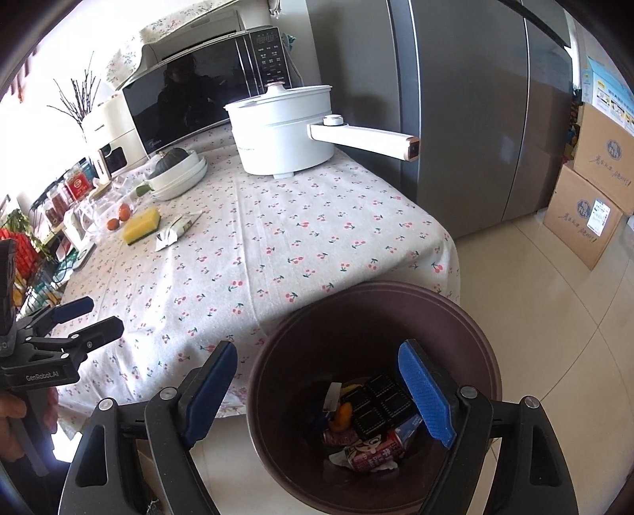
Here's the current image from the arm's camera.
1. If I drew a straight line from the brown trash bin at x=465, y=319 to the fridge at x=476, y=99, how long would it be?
Looks like 18.9 in.
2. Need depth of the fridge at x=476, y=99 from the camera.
Estimated at 13.2 in.
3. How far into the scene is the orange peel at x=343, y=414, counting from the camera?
Close to 14.4 in.
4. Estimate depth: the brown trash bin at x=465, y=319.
Somewhere near 9.1 in.
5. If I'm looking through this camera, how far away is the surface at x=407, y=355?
It's about 3.9 in away.
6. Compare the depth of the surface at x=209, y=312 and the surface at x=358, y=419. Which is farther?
The surface at x=358, y=419, by depth.
